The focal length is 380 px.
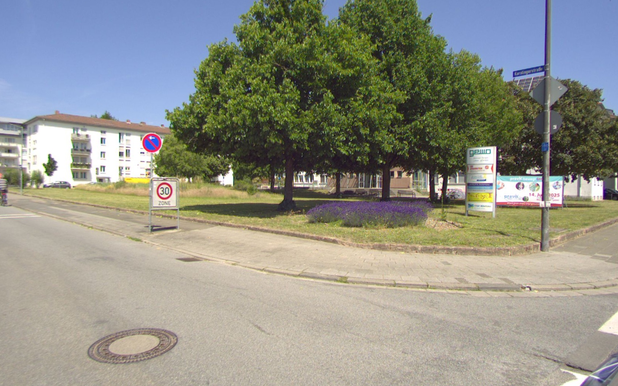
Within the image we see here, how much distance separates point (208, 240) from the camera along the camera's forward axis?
10.1 metres

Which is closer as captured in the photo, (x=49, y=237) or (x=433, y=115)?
(x=49, y=237)

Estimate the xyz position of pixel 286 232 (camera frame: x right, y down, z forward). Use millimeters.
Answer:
(-629, 1077, 10665)

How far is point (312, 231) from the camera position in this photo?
10342 millimetres

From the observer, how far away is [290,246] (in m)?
9.05

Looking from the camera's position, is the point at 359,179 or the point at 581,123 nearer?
the point at 581,123

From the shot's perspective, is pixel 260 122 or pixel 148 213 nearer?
pixel 260 122

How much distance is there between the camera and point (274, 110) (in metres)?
12.6

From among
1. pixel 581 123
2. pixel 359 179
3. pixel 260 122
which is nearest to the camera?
pixel 260 122

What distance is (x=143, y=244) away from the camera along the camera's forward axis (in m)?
10.1

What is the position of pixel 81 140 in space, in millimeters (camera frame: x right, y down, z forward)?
(-44769, -9955, 73009)

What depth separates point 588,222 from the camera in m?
13.9

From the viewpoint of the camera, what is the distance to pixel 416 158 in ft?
66.9

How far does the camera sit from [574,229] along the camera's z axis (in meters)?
12.1

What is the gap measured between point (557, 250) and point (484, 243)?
212 cm

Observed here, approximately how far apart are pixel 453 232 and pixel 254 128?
724cm

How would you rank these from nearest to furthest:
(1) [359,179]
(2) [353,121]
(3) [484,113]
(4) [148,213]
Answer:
(2) [353,121] < (4) [148,213] < (3) [484,113] < (1) [359,179]

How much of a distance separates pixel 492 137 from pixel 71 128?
76.2 meters

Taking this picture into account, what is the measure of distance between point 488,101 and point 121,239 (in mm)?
22223

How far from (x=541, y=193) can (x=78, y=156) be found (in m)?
78.7

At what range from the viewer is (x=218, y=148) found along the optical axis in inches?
636

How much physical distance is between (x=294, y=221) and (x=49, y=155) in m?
75.6

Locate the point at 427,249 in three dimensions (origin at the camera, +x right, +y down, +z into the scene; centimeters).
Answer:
(262, 120, 852)
